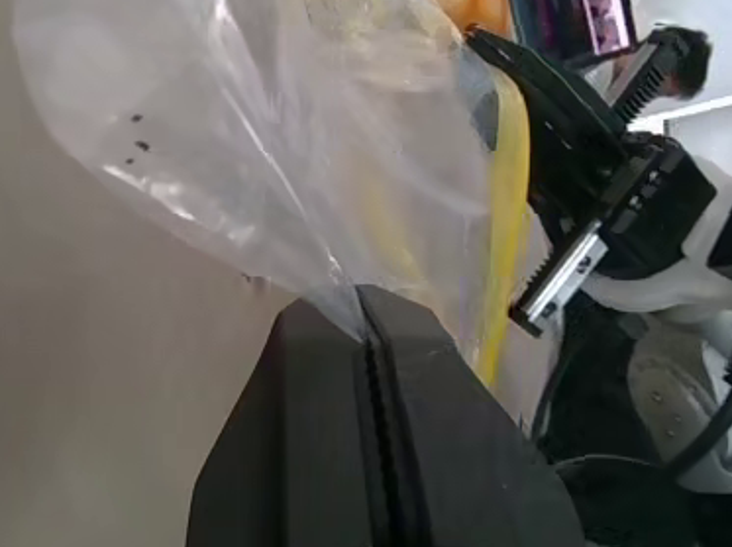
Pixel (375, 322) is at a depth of 0.083 m.
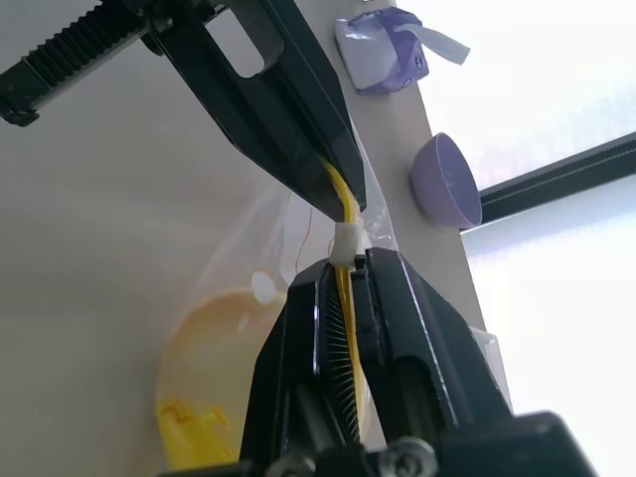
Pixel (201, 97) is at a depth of 0.100 m.
